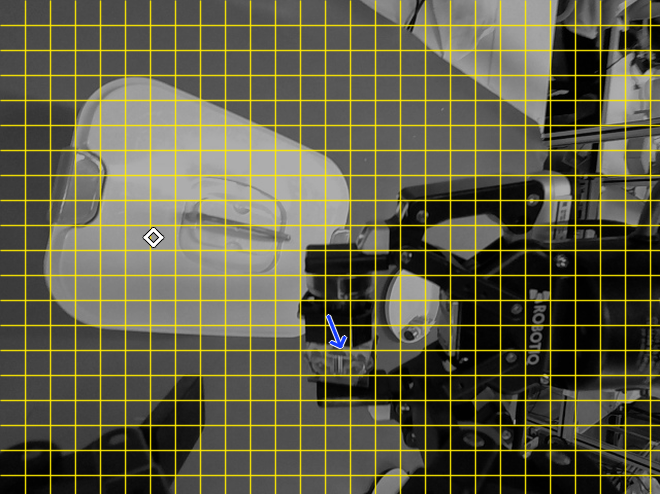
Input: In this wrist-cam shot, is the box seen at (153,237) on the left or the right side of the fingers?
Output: left
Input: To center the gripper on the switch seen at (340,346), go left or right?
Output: right
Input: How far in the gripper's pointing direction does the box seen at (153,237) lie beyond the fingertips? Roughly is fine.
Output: 9 inches
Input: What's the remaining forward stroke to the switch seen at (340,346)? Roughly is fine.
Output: 2 inches
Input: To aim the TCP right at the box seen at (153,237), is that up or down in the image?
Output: up
